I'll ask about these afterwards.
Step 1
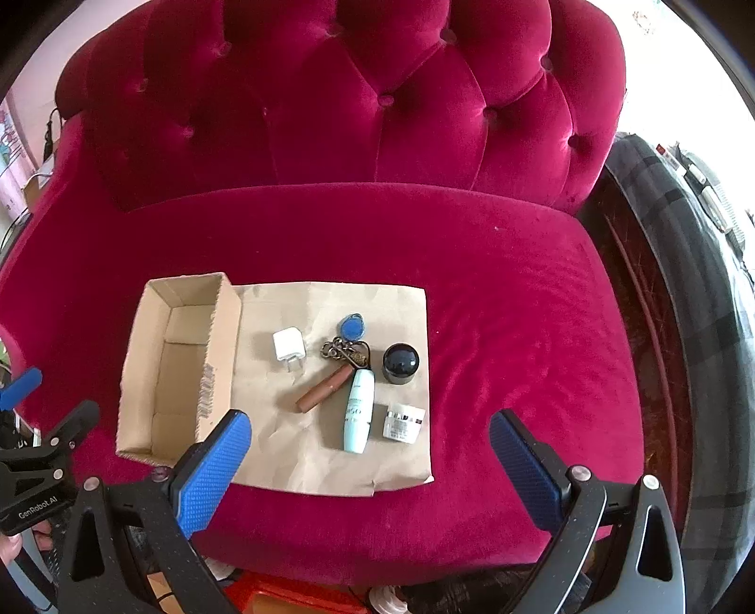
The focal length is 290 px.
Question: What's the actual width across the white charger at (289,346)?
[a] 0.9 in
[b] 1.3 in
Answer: b

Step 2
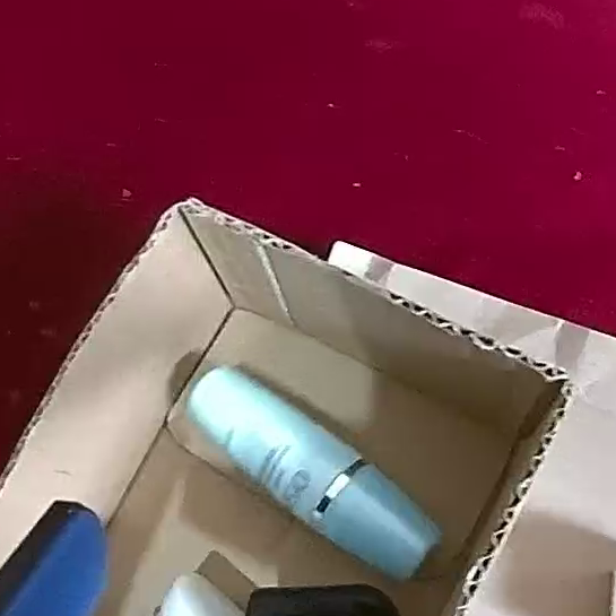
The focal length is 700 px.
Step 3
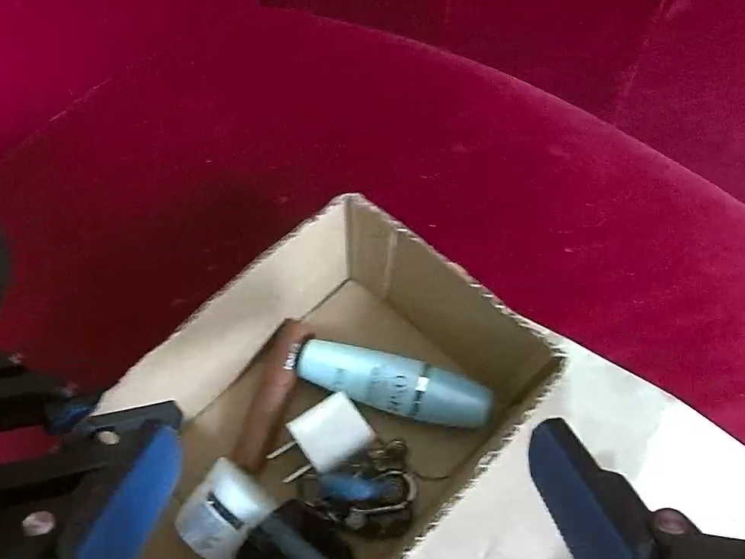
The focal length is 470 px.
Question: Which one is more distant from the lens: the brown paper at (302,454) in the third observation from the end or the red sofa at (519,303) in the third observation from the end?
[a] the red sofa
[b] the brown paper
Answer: a

